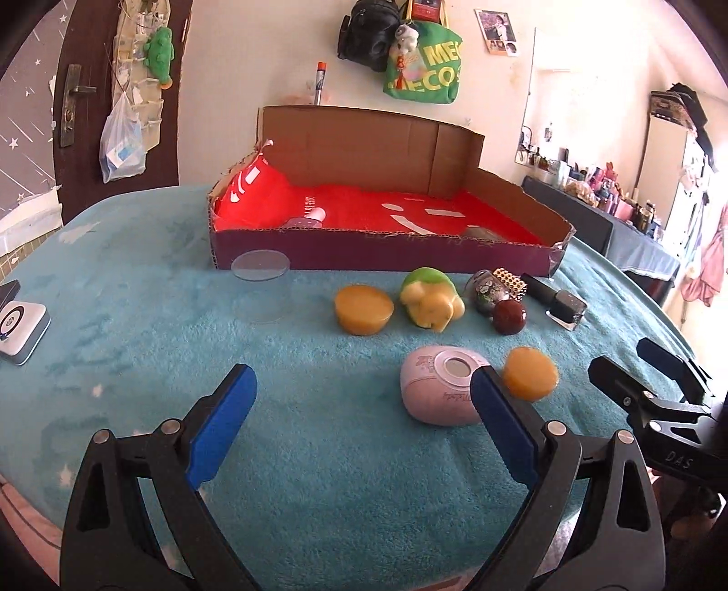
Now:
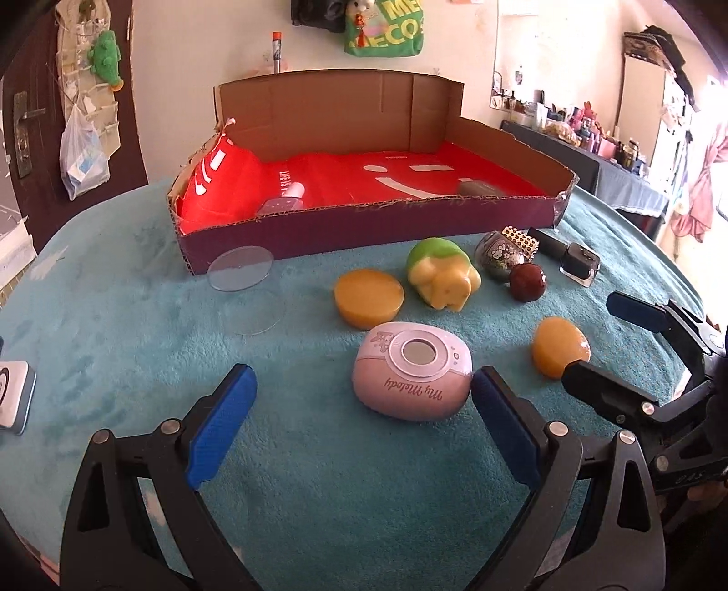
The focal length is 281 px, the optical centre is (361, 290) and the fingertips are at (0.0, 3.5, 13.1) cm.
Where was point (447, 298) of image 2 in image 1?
[430, 317]
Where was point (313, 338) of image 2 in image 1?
[311, 334]
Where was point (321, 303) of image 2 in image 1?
[323, 309]
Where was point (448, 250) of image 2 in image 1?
[437, 277]
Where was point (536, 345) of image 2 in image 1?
[506, 369]
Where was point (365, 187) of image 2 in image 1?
[379, 220]
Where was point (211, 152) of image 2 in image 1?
[248, 167]
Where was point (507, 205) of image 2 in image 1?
[502, 250]
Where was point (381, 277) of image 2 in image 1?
[376, 293]
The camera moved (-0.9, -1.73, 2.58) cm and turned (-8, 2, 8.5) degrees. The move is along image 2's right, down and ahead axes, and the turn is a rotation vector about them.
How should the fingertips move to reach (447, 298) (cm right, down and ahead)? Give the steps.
In image 1: (430, 317)
Lens distortion: small
Corrected for the turn = (430, 317) rotated by (8, -2, -8.5) degrees = (420, 268)
Disparity in y = 268 - 298 = -30 px
Pixels from centre = 268 - 290 = -22 px
Depth = (focal length · move down - pixels from centre · move ahead) / disparity = (281 · (-1.73) - (-22) · 2.58) / (-30) = (-486.13 - (-56.76)) / (-30) = -429.37 / (-30) = 14.3 cm
Right of the camera = (x - centre x) · depth / focal length = (447 - 361) · 14.3 / 281 = 4.4 cm
Down from the camera = (y - centre y) · depth / focal length = (298 - 290) · 14.3 / 281 = 0.4 cm
Offset = (right, down, depth) - fingertips = (4.4, 0.4, 14.3) - (0.0, 3.5, 13.1) = (4.4, -3.1, 1.2) cm
Between the fingers? no
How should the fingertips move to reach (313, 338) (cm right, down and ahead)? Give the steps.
In image 1: (311, 334)
Lens distortion: small
Corrected for the turn = (311, 334) rotated by (8, -2, -8.5) degrees = (306, 302)
Disparity in y = 302 - 338 = -36 px
Pixels from centre = 302 - 290 = 12 px
Depth = (focal length · move down - pixels from centre · move ahead) / disparity = (281 · (-1.73) - 12 · 2.58) / (-36) = (-486.13 - 30.96) / (-36) = -517.09 / (-36) = 14.4 cm
Right of the camera = (x - centre x) · depth / focal length = (313 - 361) · 14.4 / 281 = -2.5 cm
Down from the camera = (y - centre y) · depth / focal length = (338 - 290) · 14.4 / 281 = 2.5 cm
Offset = (right, down, depth) - fingertips = (-2.5, 2.5, 14.4) - (0.0, 3.5, 13.1) = (-2.5, -1.0, 1.3) cm
Between the fingers? no
